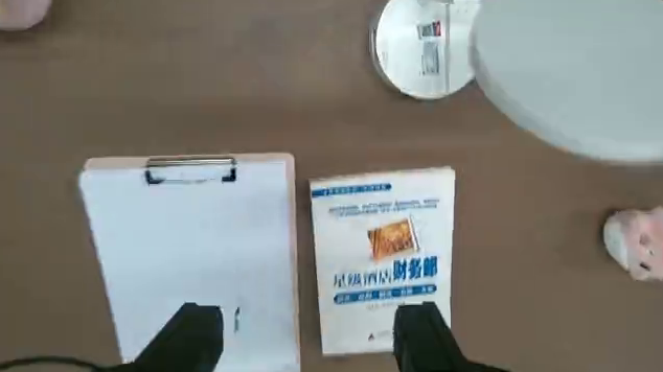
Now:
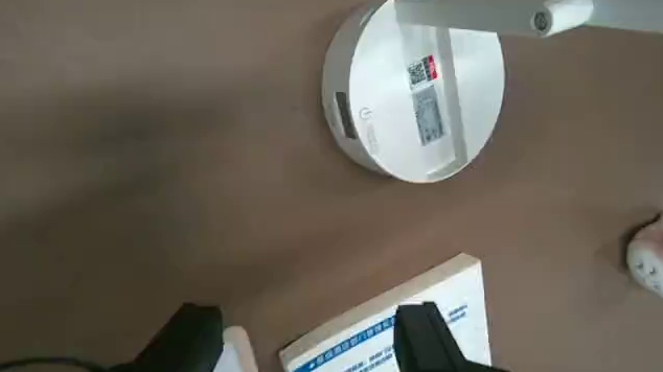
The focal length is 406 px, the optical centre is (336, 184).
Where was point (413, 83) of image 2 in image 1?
[423, 35]
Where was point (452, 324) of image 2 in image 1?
[424, 210]
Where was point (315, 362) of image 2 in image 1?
[327, 191]
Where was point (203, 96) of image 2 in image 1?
[303, 19]
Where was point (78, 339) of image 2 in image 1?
[215, 128]
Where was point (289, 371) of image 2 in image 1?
[311, 189]
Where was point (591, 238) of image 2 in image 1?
[568, 201]
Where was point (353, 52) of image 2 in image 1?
[384, 8]
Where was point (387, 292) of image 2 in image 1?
[384, 170]
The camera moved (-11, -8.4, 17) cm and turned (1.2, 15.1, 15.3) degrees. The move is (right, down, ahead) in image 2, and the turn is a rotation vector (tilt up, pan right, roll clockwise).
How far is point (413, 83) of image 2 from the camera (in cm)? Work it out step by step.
Match in image 1: (423, 35)
Lens distortion: small
Corrected for the turn = (423, 35) rotated by (-1.2, -15.1, -15.3) degrees = (275, 43)
Shift in x = 275 - 413 = -138 px
Pixels from centre = 275 - 336 = -61 px
Depth = (focal length · move right - pixels from centre · move ahead) / shift = (406 · (-11) - (-61) · 17) / (-138) = (-4466 - (-1037)) / (-138) = -3429 / (-138) = 24.8 cm
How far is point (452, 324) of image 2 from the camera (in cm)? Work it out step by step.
Match in image 1: (424, 210)
Lens distortion: small
Corrected for the turn = (424, 210) rotated by (-1.2, -15.1, -15.3) degrees = (322, 208)
Shift in x = 322 - 452 = -130 px
Pixels from centre = 322 - 336 = -14 px
Depth = (focal length · move right - pixels from centre · move ahead) / shift = (406 · (-11) - (-14) · 17) / (-130) = (-4466 - (-238)) / (-130) = -4228 / (-130) = 32.5 cm
